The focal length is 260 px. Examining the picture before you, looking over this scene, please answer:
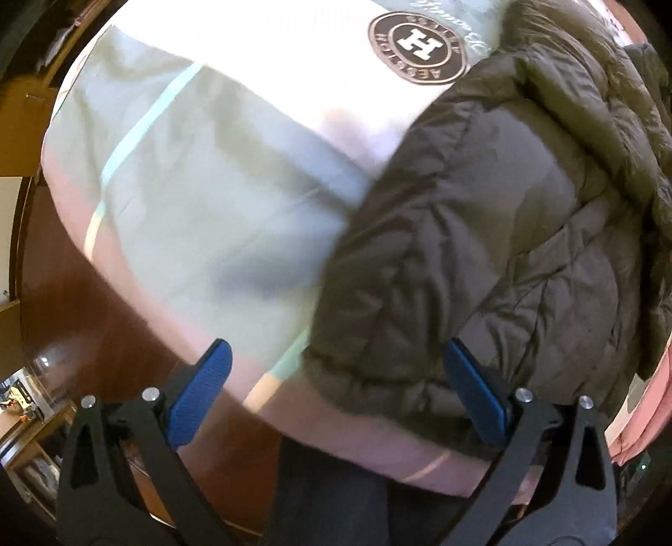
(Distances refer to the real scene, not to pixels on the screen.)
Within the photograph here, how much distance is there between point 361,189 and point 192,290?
0.507 ft

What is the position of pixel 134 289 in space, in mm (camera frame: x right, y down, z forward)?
(-184, 17, 192)

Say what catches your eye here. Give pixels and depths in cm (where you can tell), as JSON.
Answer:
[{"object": "bedcover", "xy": [202, 177], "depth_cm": 17.4}, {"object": "round brown logo", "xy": [418, 44]}, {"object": "dark brown puffer jacket", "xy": [483, 235]}]

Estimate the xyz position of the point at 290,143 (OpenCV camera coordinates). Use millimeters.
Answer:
(-29, -91, 168)

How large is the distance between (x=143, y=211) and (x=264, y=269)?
0.125 m

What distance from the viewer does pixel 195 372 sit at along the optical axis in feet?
0.268

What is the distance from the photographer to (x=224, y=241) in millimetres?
184

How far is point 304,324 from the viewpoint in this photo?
0.195 m

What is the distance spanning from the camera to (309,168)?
0.565ft

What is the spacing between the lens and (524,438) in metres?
0.044

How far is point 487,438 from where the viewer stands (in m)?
0.062

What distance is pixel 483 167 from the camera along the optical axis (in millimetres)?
146

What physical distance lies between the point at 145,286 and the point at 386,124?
0.240m

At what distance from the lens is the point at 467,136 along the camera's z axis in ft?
0.478

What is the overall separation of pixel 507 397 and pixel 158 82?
32.4 centimetres
